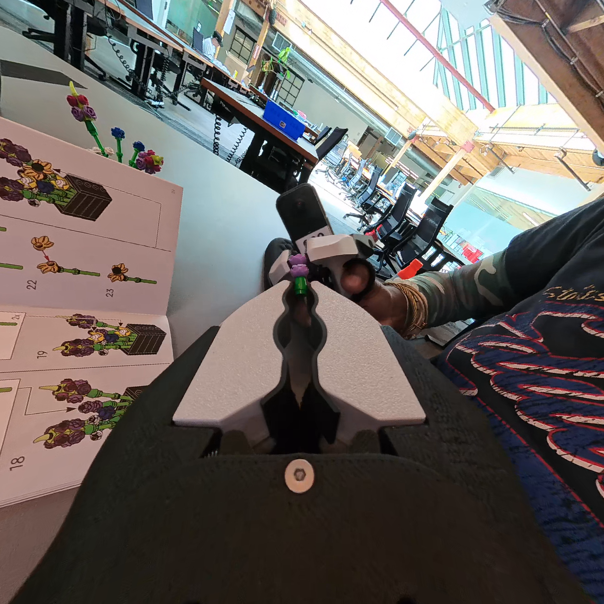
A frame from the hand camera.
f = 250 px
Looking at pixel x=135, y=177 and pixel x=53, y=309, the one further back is pixel x=135, y=177.
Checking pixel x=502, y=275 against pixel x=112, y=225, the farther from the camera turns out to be pixel x=502, y=275.
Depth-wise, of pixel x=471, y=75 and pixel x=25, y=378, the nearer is pixel x=25, y=378.
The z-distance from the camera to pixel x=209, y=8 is 192.5 inches.
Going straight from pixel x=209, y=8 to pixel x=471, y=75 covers 203.7 inches.
